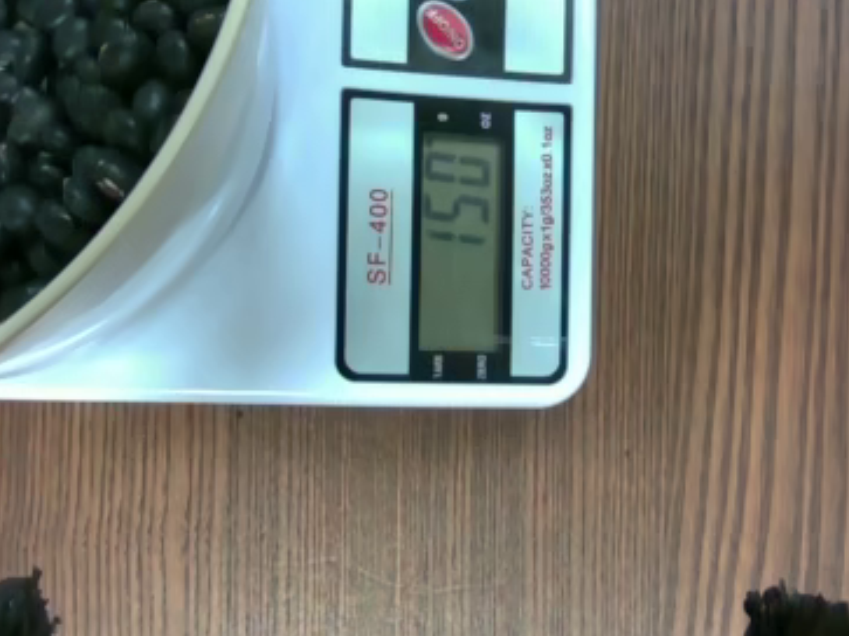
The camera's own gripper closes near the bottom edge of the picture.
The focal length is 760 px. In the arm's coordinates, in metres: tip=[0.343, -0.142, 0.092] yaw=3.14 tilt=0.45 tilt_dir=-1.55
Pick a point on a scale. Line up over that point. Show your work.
Scale: pixel (389, 288)
Going straight down, the gripper lands at: (421, 482)
Error right in the picture ≈ -0.008 m
Error up in the picture ≈ 0.049 m
Picture right, in the arm's axes = (cos(yaw), sin(yaw)) = (cos(3.14), sin(3.14)) = (-1.000, 0.002)
Picture up, in the arm's axes = (-sin(yaw), cos(yaw)) = (-0.002, -1.000)
Move = error right * picture right + error up * picture up = -0.008 * (-1.000, 0.002) + 0.049 * (-0.002, -1.000) = (0.008, -0.049) m
Goal = tip + move = (0.343, -0.142) + (0.008, -0.049) = (0.351, -0.191) m
Length of the move = sqrt(0.008^2 + (-0.049)^2) = 0.050 m
Lined up to begin with (within 0.02 m)? 0.050 >= 0.02, so no
